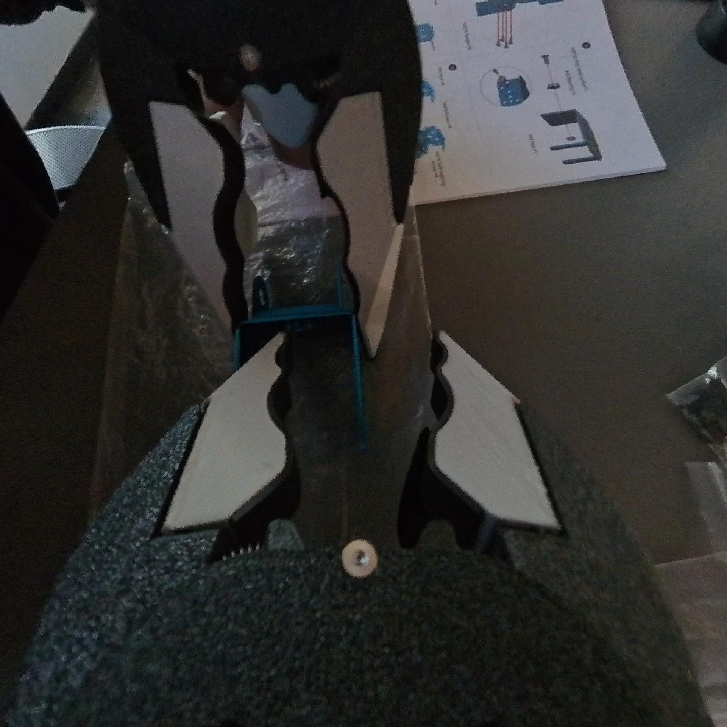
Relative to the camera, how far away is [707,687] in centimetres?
12.2

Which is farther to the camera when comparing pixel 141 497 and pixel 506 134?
pixel 506 134

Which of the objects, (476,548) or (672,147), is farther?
(672,147)

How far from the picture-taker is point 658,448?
14.7 cm

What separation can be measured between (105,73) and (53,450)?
169 mm

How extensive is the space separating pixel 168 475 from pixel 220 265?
91mm

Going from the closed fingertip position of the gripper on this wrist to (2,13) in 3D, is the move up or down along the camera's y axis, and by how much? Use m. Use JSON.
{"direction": "up", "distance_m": 0.232}

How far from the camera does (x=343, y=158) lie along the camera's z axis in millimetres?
108

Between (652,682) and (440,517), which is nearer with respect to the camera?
(652,682)

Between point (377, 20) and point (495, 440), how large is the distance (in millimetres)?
126

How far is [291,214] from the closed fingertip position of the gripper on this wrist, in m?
0.093

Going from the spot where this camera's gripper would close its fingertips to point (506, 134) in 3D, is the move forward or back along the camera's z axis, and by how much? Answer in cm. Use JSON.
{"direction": "forward", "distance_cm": 4.1}

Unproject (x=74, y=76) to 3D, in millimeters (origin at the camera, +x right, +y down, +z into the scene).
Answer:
(-1158, -1151, 1224)

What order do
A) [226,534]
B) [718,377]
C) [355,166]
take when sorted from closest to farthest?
[226,534], [355,166], [718,377]

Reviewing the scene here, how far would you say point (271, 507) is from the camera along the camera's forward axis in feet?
0.227

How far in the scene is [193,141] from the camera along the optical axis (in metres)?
0.108

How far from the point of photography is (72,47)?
1.196 metres

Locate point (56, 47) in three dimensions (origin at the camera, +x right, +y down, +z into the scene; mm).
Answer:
(-1160, -1193, 1153)

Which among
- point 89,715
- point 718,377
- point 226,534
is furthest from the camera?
point 718,377

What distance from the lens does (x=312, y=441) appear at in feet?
0.504

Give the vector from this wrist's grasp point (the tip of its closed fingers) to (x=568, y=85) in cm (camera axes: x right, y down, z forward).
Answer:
(13.5, -16.7, 4.7)

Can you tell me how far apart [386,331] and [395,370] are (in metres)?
0.022

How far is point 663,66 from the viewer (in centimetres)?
20.1

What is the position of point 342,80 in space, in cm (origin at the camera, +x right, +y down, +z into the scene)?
(-0.7, -9.1, 9.8)

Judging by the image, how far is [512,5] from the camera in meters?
0.213

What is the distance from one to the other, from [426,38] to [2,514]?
37.8 cm

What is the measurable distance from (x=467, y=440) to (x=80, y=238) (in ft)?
0.814
